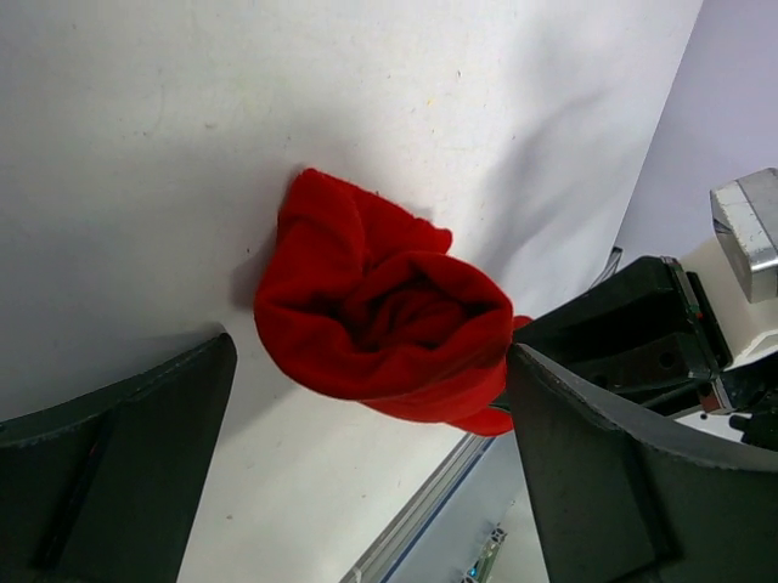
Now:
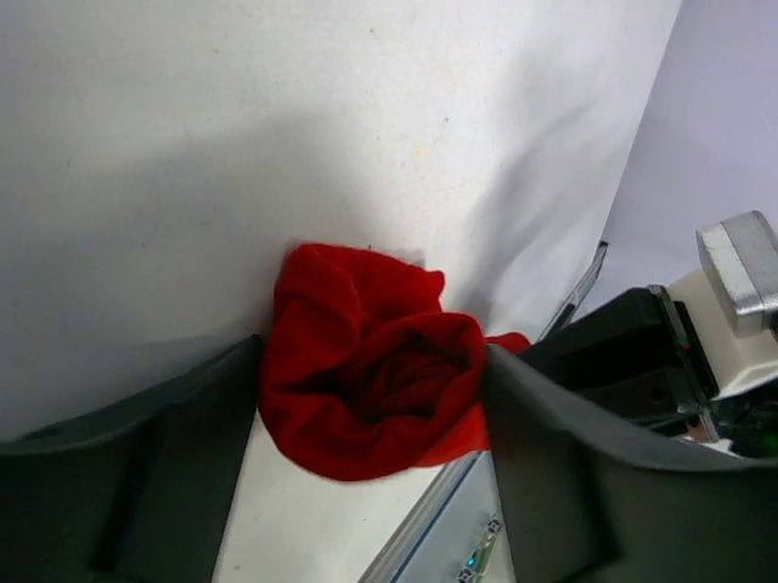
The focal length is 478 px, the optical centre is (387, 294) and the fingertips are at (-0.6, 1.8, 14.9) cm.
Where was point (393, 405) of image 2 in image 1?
[396, 339]
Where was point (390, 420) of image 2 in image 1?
[394, 348]
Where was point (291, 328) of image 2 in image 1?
[293, 250]
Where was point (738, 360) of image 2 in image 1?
[752, 326]
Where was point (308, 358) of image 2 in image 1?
[309, 279]
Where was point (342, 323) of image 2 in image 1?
[345, 249]
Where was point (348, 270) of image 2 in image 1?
[353, 199]
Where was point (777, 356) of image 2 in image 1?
out of view
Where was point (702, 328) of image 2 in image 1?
[714, 298]
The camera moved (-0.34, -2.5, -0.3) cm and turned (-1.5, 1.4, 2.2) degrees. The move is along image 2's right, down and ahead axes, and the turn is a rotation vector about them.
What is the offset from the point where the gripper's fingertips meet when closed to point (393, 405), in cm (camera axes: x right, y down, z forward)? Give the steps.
In image 1: (396, 339)
Lens distortion: small
Without the rotation = (396, 339) rotated by (1.5, -1.4, -2.2) degrees = (386, 326)
Parallax in y = 326 - 405 = -79 px
Pixels from centre = 326 - 294 = 32 px
Depth = (focal length · move down - pixels from centre · move ahead) / parallax = (478 · (-2.5) - 32 · (-0.3)) / (-79) = (-1195 - (-9.6)) / (-79) = -1185.4 / (-79) = 15.0 cm
Right of the camera = (x - centre x) · depth / focal length = (393 - 387) · 15.0 / 478 = 0.2 cm
Down from the camera = (y - centre y) · depth / focal length = (405 - 294) · 15.0 / 478 = 3.5 cm
From the fingertips = (right, down, depth) - fingertips = (0.2, 3.5, 15.0) - (-0.6, 1.8, 14.9) = (0.8, 1.7, 0.1) cm
Would closing now pinch that exact spot? maybe
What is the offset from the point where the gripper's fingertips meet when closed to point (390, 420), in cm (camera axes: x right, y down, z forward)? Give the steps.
In image 1: (394, 348)
Lens distortion: small
Without the rotation = (394, 348) rotated by (1.5, -1.4, -2.2) degrees = (384, 335)
Parallax in y = 335 - 420 = -85 px
Pixels from centre = 335 - 294 = 41 px
Depth = (focal length · move down - pixels from centre · move ahead) / parallax = (478 · (-2.5) - 41 · (-0.3)) / (-85) = (-1195 - (-12.3)) / (-85) = -1182.7 / (-85) = 13.9 cm
Right of the camera = (x - centre x) · depth / focal length = (390 - 387) · 13.9 / 478 = 0.1 cm
Down from the camera = (y - centre y) · depth / focal length = (420 - 294) · 13.9 / 478 = 3.7 cm
From the fingertips = (right, down, depth) - fingertips = (0.1, 3.7, 13.9) - (-0.6, 1.8, 14.9) = (0.7, 1.9, -1.0) cm
Would closing now pinch that exact spot? yes
